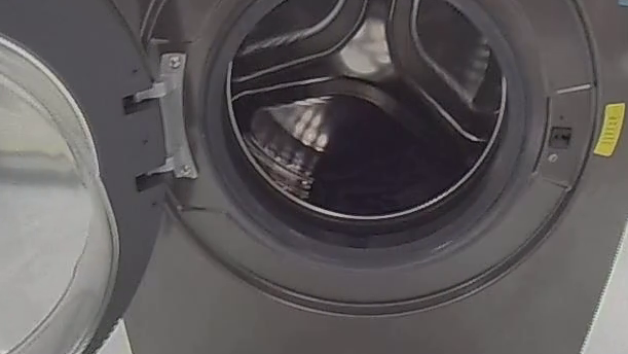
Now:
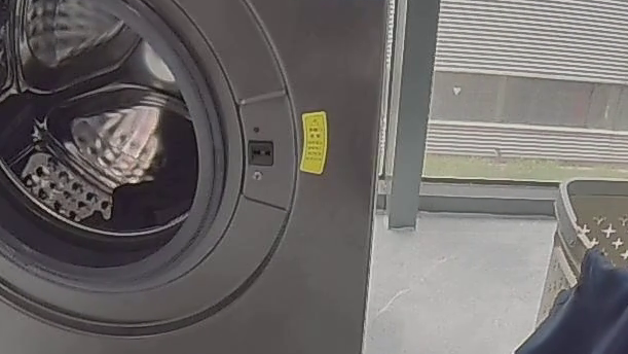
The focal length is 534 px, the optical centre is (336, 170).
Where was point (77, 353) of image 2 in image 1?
[318, 337]
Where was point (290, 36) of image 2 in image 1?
[607, 37]
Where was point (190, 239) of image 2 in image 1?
[475, 217]
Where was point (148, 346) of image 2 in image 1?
[401, 323]
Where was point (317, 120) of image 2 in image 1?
[616, 111]
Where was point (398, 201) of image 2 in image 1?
hidden
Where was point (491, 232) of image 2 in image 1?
hidden
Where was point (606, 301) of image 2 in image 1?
out of view
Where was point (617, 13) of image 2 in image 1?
out of view
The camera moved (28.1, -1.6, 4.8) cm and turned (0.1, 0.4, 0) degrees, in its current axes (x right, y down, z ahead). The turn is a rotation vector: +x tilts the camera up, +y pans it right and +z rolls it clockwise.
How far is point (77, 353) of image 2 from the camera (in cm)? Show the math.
In image 1: (318, 337)
Lens distortion: too large to triangulate
Depth ≈ 57.7 cm
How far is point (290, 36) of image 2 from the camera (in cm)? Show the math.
In image 1: (607, 37)
Lens distortion: too large to triangulate
Depth ≈ 40.3 cm
